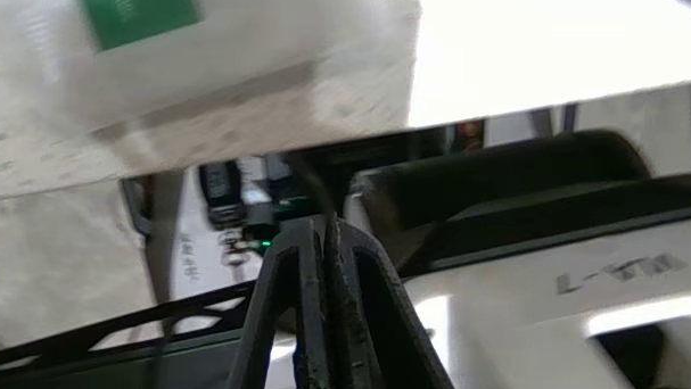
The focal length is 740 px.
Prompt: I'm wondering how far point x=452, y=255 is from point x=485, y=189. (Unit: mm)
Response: about 81 mm

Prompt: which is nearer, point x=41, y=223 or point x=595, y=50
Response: point x=595, y=50

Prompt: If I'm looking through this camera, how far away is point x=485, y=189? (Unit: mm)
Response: about 450 mm

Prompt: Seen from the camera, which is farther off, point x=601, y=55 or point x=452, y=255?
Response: point x=452, y=255

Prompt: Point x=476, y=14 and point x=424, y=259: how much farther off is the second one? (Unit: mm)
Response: about 170 mm

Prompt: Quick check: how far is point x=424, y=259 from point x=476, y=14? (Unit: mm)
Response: about 188 mm

